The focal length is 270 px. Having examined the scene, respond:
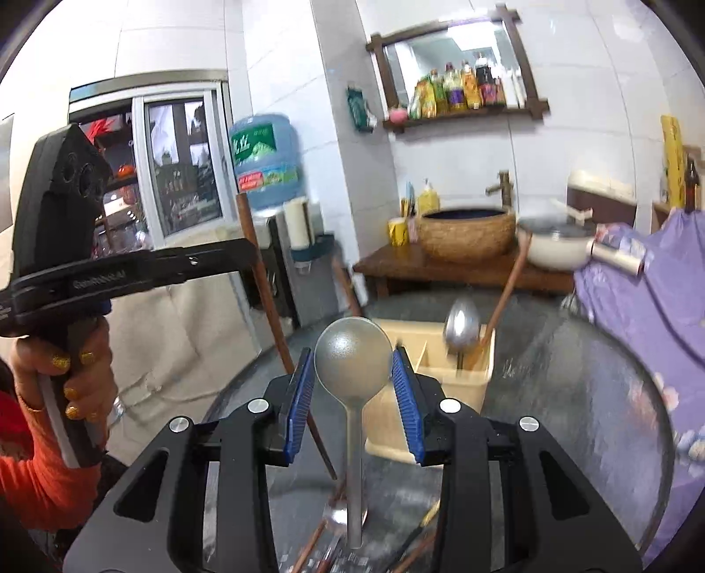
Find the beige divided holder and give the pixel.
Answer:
(445, 366)

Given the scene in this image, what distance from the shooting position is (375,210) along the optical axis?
3.794 ft

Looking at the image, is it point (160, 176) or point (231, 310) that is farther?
point (231, 310)

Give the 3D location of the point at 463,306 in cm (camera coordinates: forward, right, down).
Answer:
(25.9, 11.3, 2.2)

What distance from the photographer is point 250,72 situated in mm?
1018

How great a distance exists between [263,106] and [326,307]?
1035mm

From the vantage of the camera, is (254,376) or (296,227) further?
(296,227)

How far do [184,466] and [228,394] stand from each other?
0.464m

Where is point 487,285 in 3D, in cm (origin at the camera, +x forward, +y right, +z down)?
(77.2, 42.0, 0.4)

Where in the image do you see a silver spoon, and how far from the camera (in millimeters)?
(461, 329), 246 millimeters

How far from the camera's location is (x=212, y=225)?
1096 millimetres

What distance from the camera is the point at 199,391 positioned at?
1034mm

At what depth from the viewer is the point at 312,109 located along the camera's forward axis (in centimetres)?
92.7

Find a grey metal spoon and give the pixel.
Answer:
(353, 359)

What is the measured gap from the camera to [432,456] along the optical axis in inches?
2.53

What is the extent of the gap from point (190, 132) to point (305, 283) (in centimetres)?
91.5

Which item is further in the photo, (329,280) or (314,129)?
(329,280)

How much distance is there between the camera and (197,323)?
3.392 ft

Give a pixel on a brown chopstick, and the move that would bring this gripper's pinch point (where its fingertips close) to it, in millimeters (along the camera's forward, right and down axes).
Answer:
[502,304], offset (98, 141, -18)

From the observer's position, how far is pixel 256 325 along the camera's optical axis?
4.068ft

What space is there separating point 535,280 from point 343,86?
1020 mm
